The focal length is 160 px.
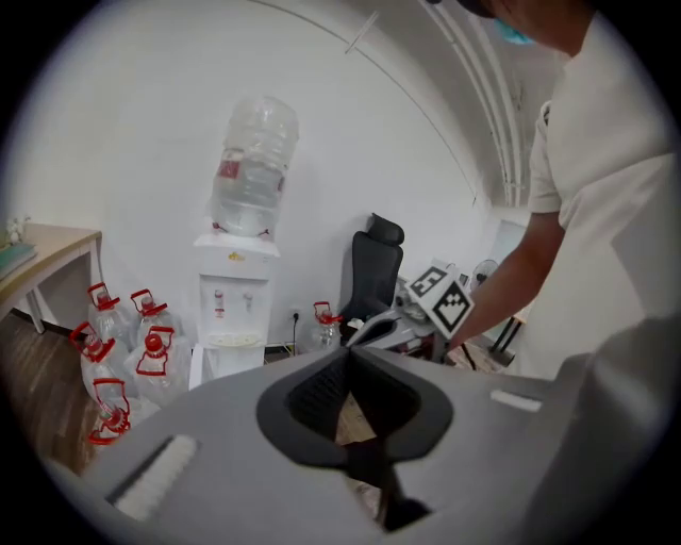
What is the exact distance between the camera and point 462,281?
1.305 meters

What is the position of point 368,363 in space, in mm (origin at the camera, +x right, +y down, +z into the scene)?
(15, 53, 85)

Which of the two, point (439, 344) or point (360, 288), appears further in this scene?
point (360, 288)

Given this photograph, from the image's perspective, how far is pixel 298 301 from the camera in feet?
3.321

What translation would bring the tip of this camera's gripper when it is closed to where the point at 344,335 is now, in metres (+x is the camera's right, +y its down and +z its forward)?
(0.000, 0.350, 0.852)

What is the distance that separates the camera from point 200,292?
1.463 ft

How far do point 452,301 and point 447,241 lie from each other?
1.952 m

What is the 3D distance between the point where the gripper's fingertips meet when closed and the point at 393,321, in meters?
0.148

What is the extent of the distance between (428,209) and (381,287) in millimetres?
907

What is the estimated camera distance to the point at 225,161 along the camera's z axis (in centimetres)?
39.0

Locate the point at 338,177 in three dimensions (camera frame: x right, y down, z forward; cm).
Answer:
(-2.4, -54.3, 84.7)

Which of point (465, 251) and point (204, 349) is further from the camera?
point (465, 251)

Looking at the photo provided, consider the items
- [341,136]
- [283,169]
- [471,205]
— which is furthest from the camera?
[471,205]

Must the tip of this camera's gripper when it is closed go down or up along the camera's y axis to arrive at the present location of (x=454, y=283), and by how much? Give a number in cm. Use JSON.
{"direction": "up", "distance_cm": 3.7}

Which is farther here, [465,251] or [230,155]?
[465,251]

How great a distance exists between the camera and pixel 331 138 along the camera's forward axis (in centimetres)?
73.8

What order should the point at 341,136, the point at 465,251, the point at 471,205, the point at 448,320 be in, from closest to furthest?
1. the point at 448,320
2. the point at 341,136
3. the point at 471,205
4. the point at 465,251

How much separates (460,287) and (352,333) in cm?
84.0

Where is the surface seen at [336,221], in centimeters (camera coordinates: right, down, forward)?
(-3.8, -30.0, 94.7)

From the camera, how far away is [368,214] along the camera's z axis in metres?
1.046

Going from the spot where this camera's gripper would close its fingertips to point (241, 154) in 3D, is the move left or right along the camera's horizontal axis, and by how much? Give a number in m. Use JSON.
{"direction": "left", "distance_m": 0.326}

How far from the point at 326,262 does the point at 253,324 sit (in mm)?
559

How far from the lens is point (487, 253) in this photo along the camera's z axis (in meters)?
2.822

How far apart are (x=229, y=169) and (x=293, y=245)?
1.661ft

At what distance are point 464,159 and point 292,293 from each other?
8.039ft

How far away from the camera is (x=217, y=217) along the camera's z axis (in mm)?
457

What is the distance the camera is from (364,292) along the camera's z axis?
1042 millimetres
